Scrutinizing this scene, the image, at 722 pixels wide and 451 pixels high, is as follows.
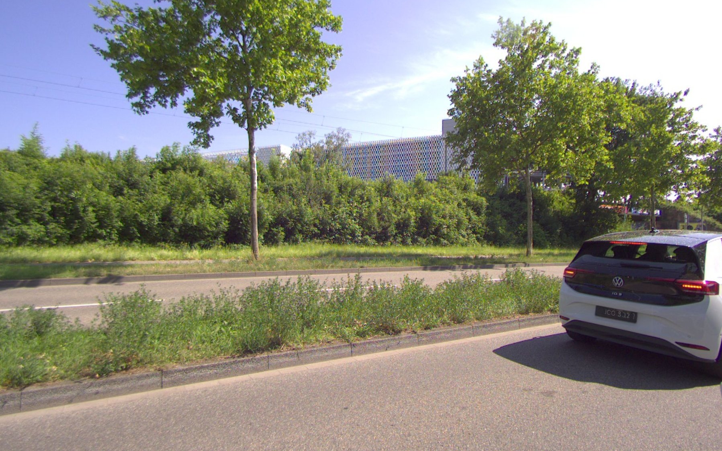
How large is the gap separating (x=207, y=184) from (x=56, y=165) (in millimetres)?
8716

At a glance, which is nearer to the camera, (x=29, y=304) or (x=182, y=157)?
(x=29, y=304)

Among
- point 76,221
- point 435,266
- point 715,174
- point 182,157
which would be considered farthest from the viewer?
point 715,174

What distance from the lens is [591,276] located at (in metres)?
4.51

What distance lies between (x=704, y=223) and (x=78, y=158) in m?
87.0

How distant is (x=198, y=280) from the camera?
10.3m

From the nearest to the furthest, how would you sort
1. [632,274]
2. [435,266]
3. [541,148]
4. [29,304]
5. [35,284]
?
[632,274]
[29,304]
[35,284]
[435,266]
[541,148]

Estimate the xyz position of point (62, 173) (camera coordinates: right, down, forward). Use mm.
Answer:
(-16167, -2699, 21256)

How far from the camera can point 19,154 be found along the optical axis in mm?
23176

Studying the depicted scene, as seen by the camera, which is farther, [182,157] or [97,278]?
[182,157]

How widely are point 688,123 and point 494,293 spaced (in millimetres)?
28668

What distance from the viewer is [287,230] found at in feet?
86.9

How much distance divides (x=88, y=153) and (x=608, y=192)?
37613 mm

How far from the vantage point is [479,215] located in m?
36.7

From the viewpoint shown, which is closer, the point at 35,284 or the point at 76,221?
the point at 35,284

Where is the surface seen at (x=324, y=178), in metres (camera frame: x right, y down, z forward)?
(-2.98, -3.66, 31.74)

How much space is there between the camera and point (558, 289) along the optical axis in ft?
15.7

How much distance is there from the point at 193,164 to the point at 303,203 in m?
8.94

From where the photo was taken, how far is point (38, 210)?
19.9 metres

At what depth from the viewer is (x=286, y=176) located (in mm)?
31326

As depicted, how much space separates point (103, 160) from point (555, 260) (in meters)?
25.7

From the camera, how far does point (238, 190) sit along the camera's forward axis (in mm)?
26295

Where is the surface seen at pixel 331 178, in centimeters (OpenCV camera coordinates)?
(-237, -361, 3146)
